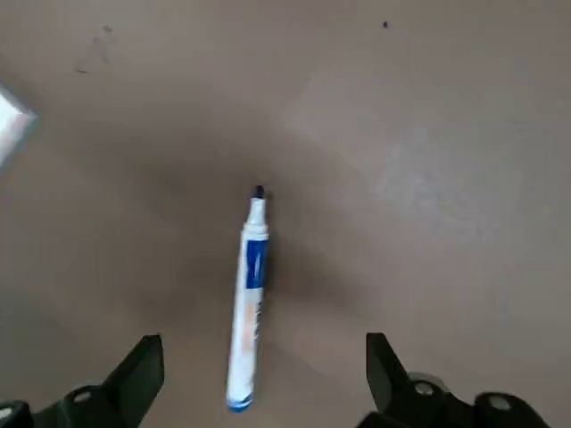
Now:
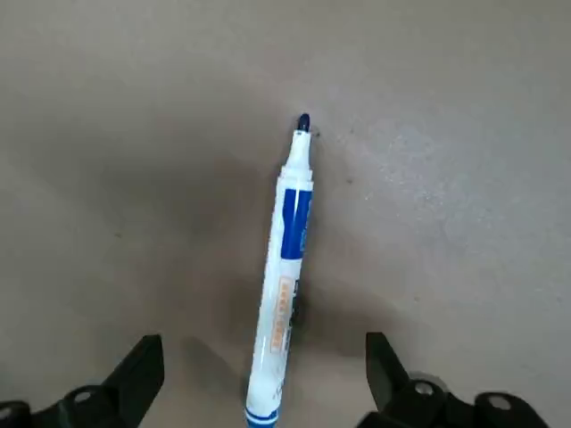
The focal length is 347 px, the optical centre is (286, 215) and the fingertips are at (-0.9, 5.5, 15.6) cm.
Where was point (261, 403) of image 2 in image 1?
[238, 392]
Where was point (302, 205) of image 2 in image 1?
[260, 251]
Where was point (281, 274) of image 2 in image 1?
[247, 299]
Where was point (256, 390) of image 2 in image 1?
[233, 382]
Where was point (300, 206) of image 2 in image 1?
[259, 252]
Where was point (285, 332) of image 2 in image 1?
[252, 340]
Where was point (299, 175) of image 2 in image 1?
[257, 230]
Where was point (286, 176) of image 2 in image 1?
[248, 230]
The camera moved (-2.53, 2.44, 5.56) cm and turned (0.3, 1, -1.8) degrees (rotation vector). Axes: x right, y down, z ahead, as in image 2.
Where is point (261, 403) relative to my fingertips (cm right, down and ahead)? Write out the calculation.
Match in image 1: (238, 392)
Lens distortion: small
Without the rotation = (238, 392) rotated by (-0.3, -1, 1.8) degrees = (226, 393)
Disparity in x = 226 - 261 = -35 px
Pixels from centre = 226 - 286 = -60 px
Depth = (focal length × move right - pixels from centre × move ahead) / disparity = (347 × (-2.53) - (-60) × 5.56) / (-35) = (-877.91 - (-333.6)) / (-35) = -544.31 / (-35) = 15.6 cm
Right of the camera = (x - centre x) × depth / focal length = (261 - 286) × 15.6 / 347 = -1.1 cm
Down from the camera = (y - centre y) × depth / focal length = (403 - 215) × 15.6 / 347 = 8.5 cm
Offset = (right, down, depth) - fingertips = (-1.1, 8.5, 15.6) - (-0.9, 5.5, 15.6) = (-0.2, 3.0, 0.0) cm
Is that point where the fingertips would close? no
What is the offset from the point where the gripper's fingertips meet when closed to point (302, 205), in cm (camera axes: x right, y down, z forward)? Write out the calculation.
Match in image 1: (260, 251)
Lens distortion: small
Without the rotation = (260, 251) rotated by (-0.3, -1, 1.8) degrees = (253, 252)
Disparity in x = 253 - 302 = -49 px
Pixels from centre = 253 - 286 = -33 px
Depth = (focal length × move right - pixels from centre × move ahead) / disparity = (347 × (-2.53) - (-33) × 5.56) / (-49) = (-877.91 - (-183.48)) / (-49) = -694.43 / (-49) = 14.2 cm
Right of the camera = (x - centre x) × depth / focal length = (302 - 286) × 14.2 / 347 = 0.7 cm
Down from the camera = (y - centre y) × depth / focal length = (205 - 215) × 14.2 / 347 = -0.4 cm
Offset = (right, down, depth) - fingertips = (0.7, -0.4, 14.2) - (-0.9, 5.5, 15.6) = (1.6, -5.9, -1.4) cm
Is that point where the fingertips would close? no
